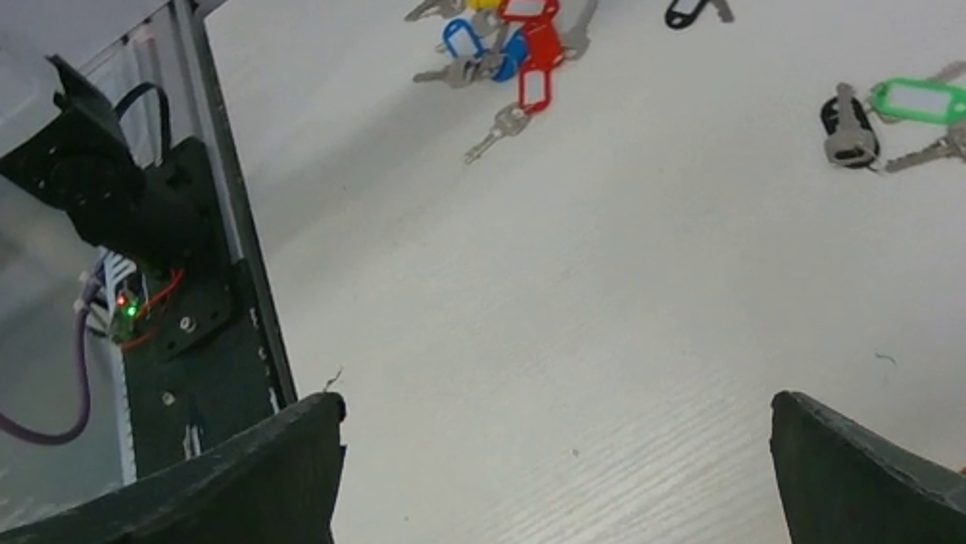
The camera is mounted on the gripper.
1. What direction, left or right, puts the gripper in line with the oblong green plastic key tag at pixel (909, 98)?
right
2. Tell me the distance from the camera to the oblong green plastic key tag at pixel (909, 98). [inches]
15.6
